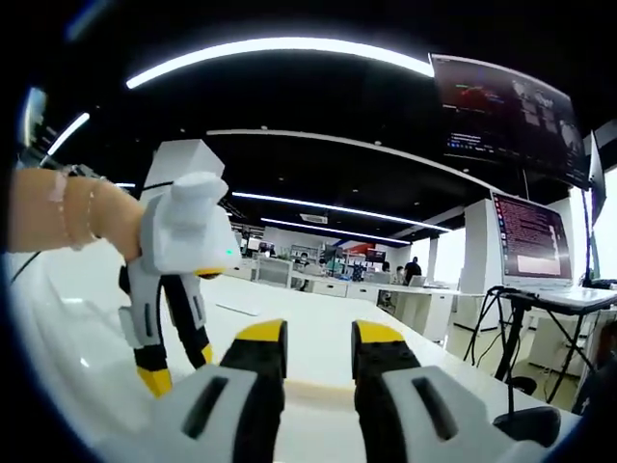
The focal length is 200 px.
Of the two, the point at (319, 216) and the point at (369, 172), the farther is the point at (319, 216).
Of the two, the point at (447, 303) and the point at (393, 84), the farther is the point at (447, 303).
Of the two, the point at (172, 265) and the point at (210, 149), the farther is the point at (210, 149).
